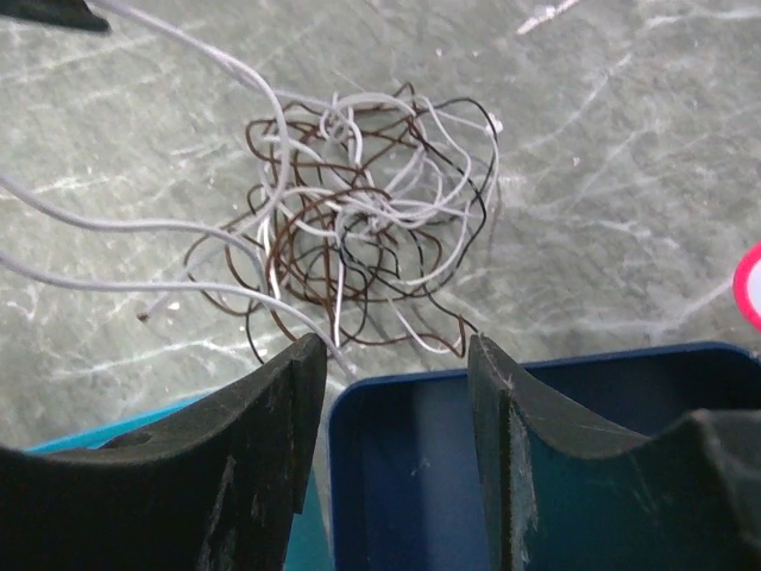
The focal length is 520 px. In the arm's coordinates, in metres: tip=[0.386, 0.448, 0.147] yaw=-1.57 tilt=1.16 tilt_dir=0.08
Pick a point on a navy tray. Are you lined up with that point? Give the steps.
Navy tray: pixel (404, 478)
Going straight down, the gripper lands at: (434, 375)
Gap right in the image ≈ -0.024 m
Gap up in the image ≈ -0.047 m
Image right, in the arm's axes = (cos(yaw), sin(yaw)) = (cos(-1.57), sin(-1.57)) = (0.001, -1.000)
Image up, in the arm's axes = (-sin(yaw), cos(yaw)) = (1.000, 0.001)
Move = gap right × image right + gap up × image up = -0.024 × (0.001, -1.000) + (-0.047) × (1.000, 0.001) = (-0.047, 0.024) m
New position = tip + move = (0.386, 0.448) + (-0.047, 0.024) = (0.339, 0.472) m
Length of the move = √((-0.047)² + 0.024²) = 0.053 m
Lined up (within 0.02 m)? 0.053 ≥ 0.02, so no
